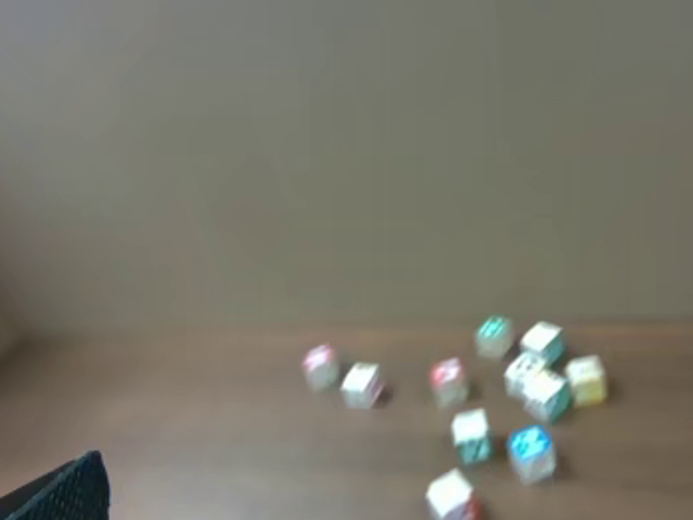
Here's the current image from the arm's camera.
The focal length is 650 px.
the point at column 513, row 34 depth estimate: 0.574 m
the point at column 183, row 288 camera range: 0.929 m
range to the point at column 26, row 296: 1.072 m
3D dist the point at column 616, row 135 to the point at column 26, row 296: 0.915 m
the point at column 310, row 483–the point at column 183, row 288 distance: 0.397 m
